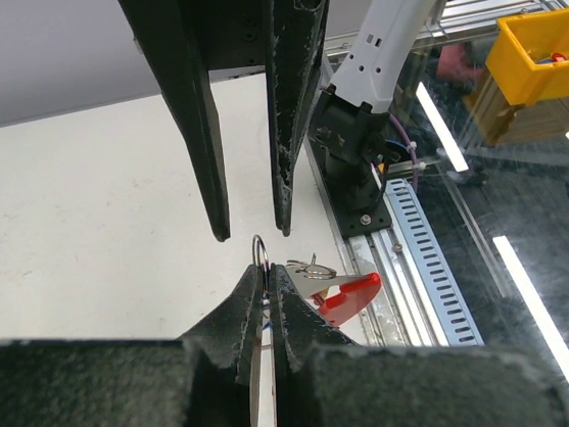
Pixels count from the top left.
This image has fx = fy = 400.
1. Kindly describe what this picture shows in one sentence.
The picture shows dark gripper fingers near thin metallic and red items over a pale surface, with a robotic arm mounted on a metal frame and a yellow container in the background.
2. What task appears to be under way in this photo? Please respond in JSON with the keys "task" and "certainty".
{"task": "A robot gripper appears to be holding or manipulating a thin, curved metallic item over a work surface.", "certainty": "moderate"}
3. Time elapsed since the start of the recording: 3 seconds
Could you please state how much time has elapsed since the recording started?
The elapsed time since the start of the recording is 3 seconds.
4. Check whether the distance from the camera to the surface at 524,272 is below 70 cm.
Yes
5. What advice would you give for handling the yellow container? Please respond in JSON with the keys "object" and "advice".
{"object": "yellow container", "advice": "Grip it firmly by its rim or sides and keep it level so that the items inside do not spill."}
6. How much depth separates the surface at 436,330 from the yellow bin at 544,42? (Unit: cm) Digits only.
20.2
